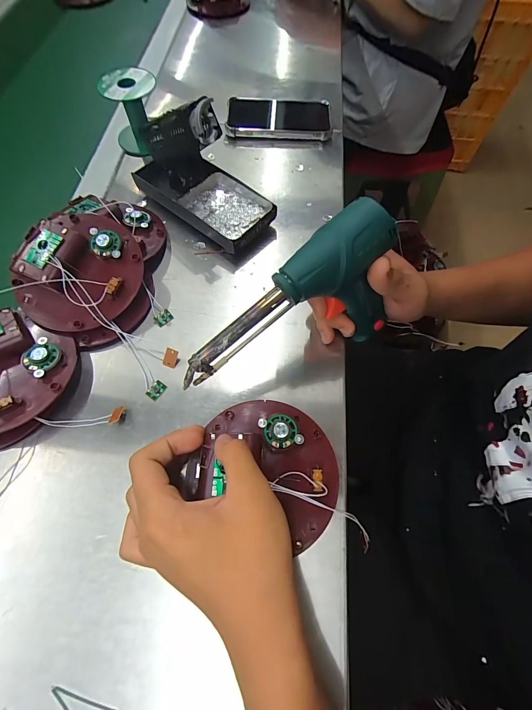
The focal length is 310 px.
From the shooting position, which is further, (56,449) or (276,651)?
(56,449)

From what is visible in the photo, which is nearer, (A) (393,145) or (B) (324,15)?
(B) (324,15)

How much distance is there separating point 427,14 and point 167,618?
2.969 ft

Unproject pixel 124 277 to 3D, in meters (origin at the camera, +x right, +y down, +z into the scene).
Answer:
(-0.139, -0.076, 0.306)

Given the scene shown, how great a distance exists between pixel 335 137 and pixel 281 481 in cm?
46.3

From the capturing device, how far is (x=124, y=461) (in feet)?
0.870

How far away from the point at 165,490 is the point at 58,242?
252 millimetres

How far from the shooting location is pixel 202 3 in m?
0.595

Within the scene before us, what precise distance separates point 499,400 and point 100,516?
1.110ft

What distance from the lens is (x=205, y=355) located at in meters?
0.217

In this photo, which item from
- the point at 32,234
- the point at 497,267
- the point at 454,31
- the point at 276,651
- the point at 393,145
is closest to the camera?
the point at 276,651

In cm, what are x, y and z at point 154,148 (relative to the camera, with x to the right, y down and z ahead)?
(-12.2, -22.5, 33.9)

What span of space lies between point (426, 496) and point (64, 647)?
33.1 centimetres

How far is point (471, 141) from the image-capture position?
142.1 cm

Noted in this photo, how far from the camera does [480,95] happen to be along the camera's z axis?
1247mm

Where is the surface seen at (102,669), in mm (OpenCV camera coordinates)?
(-110, 212, 209)

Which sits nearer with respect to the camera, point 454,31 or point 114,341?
point 114,341

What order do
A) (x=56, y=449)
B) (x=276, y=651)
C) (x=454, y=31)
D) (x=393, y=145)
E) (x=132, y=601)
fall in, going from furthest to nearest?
(x=393, y=145)
(x=454, y=31)
(x=56, y=449)
(x=132, y=601)
(x=276, y=651)

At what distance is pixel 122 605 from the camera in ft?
0.732

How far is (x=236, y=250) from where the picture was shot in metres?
0.339

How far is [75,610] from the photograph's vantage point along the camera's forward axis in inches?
8.65

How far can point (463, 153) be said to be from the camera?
1.475 m

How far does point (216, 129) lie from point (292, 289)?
0.655 feet
